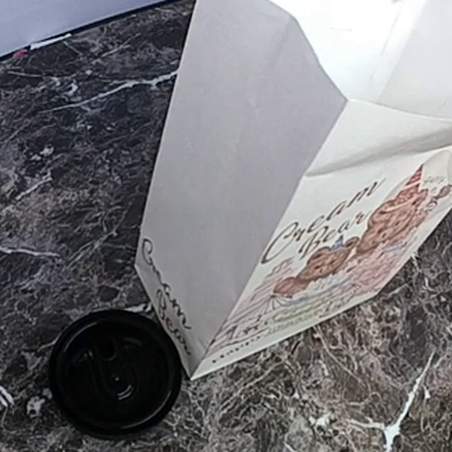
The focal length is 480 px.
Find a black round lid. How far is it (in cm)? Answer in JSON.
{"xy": [113, 358], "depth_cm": 32.6}
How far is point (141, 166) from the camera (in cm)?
48.0
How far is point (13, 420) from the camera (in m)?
0.31
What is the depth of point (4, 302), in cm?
36.6
